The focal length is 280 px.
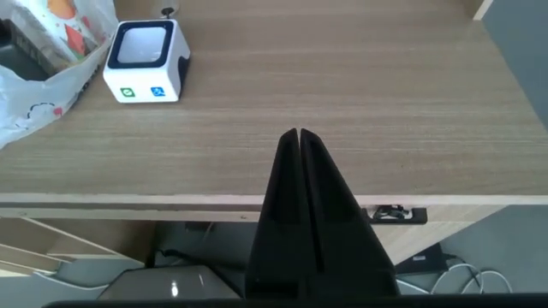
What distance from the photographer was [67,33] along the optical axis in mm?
439

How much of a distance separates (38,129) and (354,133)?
46.5 cm

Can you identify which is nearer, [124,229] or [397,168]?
[397,168]

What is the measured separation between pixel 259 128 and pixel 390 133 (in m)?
0.184

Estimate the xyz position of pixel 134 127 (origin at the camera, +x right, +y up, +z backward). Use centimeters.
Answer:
(-20.3, 3.4, -40.6)

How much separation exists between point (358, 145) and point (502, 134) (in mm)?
204

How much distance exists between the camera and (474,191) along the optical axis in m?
0.344

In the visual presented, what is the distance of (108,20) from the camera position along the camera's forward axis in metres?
0.478

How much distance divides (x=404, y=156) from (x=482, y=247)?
0.956m

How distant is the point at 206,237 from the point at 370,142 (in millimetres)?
821

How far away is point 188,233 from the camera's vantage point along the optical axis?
104.3 cm

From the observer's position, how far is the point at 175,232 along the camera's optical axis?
3.435 ft

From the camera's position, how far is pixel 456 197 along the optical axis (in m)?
0.343

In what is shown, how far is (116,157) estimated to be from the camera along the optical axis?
38.2cm

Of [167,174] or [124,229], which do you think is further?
[124,229]

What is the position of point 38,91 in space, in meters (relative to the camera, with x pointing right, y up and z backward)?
(-0.312, 0.079, -0.367)

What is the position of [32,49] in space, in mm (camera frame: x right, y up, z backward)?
(-354, 150, -409)

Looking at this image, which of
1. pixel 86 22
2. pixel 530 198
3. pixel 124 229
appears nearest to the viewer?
pixel 530 198

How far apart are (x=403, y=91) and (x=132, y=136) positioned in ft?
1.342

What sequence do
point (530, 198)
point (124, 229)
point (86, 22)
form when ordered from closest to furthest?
point (530, 198) < point (86, 22) < point (124, 229)

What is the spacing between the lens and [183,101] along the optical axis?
42.8 centimetres

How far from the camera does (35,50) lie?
1.355ft
